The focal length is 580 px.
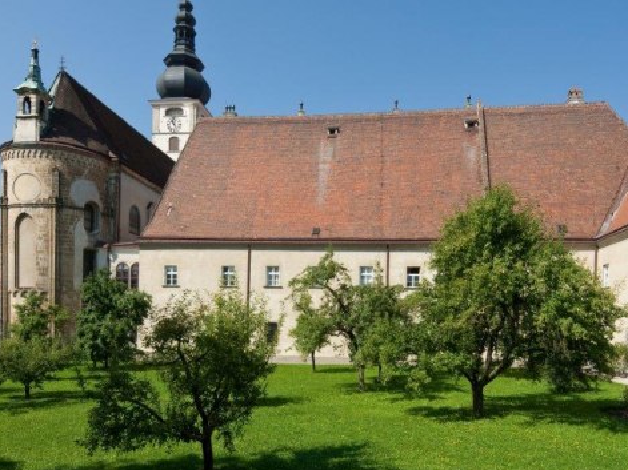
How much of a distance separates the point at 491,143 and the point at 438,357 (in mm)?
19345

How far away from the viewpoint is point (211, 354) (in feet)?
30.6

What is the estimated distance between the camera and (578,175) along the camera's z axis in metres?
28.7

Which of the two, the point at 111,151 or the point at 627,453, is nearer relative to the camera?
the point at 627,453

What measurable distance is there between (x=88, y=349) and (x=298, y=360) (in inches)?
403

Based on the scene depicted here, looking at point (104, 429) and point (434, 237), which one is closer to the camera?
point (104, 429)

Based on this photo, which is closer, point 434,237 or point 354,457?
point 354,457

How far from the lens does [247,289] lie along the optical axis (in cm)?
2957

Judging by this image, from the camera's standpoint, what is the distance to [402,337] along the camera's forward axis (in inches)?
590

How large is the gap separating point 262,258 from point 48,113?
626 inches

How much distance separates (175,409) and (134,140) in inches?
1424

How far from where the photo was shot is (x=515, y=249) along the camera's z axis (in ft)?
48.7

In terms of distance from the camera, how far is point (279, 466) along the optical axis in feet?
35.5

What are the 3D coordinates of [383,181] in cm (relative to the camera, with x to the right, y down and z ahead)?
(366, -283, 3047)

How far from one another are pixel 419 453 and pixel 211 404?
4.47 m

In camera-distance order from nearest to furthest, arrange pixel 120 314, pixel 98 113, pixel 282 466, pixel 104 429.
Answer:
pixel 104 429 → pixel 282 466 → pixel 120 314 → pixel 98 113

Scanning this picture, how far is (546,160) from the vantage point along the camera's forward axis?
29563 millimetres

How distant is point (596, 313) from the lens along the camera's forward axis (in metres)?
13.9

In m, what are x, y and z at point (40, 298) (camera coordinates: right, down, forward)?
(-14.52, 3.39, 30.83)

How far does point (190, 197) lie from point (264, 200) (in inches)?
162

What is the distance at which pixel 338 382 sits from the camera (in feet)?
73.1

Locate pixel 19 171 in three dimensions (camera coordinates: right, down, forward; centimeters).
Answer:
(-1657, -361, 3256)

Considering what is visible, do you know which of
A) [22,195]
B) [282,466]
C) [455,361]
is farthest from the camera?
[22,195]
